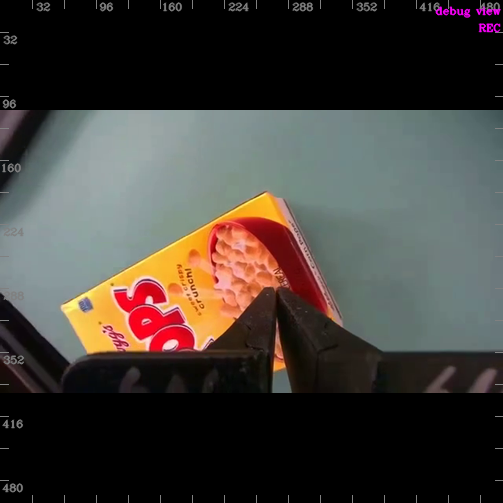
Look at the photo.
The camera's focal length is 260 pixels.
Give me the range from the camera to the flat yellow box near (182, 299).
115 mm
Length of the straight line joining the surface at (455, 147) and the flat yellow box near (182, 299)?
142 mm
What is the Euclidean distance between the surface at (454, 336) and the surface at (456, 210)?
62 mm
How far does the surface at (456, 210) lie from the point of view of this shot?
119 mm
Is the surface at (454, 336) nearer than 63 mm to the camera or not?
no
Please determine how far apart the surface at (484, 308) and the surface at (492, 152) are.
73 mm
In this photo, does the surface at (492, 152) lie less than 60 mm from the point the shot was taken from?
no
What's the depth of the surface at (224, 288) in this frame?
113 mm
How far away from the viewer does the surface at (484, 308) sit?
123 mm
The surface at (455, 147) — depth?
115 mm
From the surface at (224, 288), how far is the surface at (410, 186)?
100 mm
